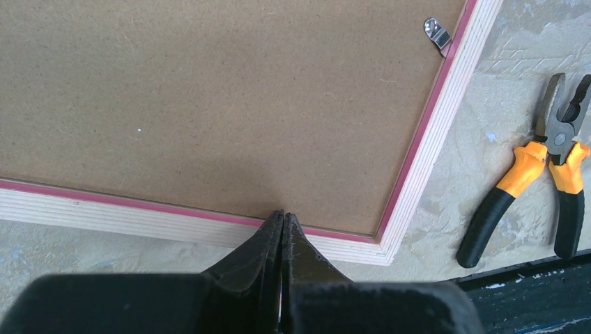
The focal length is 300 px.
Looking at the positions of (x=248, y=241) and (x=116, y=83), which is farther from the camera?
(x=116, y=83)

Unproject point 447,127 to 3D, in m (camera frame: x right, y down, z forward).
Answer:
(0.078, -0.022, 0.157)

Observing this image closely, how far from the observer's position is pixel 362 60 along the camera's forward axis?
142mm

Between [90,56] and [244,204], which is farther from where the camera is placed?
[244,204]

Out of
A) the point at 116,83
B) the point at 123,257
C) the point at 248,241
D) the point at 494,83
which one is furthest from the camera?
the point at 494,83

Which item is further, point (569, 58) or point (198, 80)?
point (569, 58)

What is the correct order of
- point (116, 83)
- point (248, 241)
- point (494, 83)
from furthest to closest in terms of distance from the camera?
point (494, 83) → point (116, 83) → point (248, 241)

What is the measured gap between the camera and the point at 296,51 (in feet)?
0.443

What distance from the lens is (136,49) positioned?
0.122 metres

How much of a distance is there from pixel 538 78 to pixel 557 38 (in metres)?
0.024

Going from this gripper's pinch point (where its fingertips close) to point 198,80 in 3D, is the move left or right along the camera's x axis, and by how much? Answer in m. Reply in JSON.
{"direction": "left", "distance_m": 0.037}

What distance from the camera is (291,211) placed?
16.4cm

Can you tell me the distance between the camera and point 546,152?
19.3 centimetres

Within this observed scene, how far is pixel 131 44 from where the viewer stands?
121mm

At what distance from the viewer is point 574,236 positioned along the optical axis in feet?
0.705

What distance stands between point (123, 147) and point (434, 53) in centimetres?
15.4

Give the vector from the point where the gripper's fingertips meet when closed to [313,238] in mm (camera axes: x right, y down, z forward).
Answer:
(16, 14, 17)

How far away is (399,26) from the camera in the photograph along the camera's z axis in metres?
0.139

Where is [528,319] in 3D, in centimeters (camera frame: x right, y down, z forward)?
(20.8, 13.6, 26.9)

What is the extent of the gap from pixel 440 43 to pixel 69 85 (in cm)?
16.7

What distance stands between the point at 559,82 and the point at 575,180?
0.070 meters

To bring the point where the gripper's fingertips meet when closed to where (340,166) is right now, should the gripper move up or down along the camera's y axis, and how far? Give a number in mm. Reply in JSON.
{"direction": "up", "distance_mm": 26}

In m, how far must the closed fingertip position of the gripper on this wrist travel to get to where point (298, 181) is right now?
0.022

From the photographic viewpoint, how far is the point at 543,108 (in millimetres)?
183

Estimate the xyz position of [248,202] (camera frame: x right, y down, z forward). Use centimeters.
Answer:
(-2.7, 1.7, 15.7)

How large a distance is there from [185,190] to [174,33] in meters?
0.071
